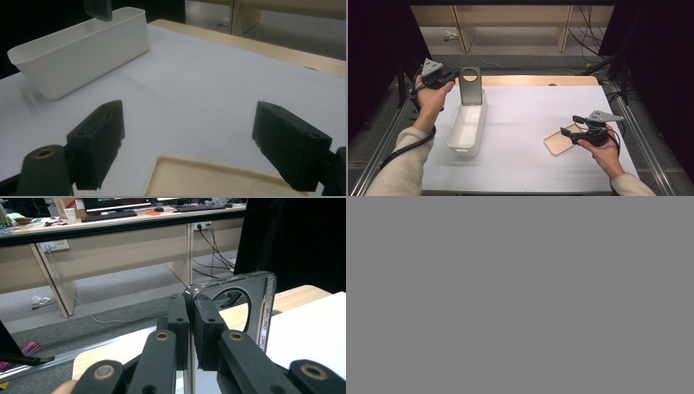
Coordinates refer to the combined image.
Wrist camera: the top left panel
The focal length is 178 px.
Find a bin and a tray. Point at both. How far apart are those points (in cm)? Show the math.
Bin: at (81, 52), depth ~ 34.6 cm
Tray: at (204, 180), depth ~ 20.6 cm
Offset across the image ~ 28.2 cm
Depth offset = 34.6 - 20.6 = 14.0 cm
Total distance = sqrt(offset across the image**2 + depth offset**2) = sqrt(28.2**2 + 14.0**2) = 31.5 cm
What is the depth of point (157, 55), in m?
0.437
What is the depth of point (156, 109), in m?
0.302
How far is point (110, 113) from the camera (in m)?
0.081
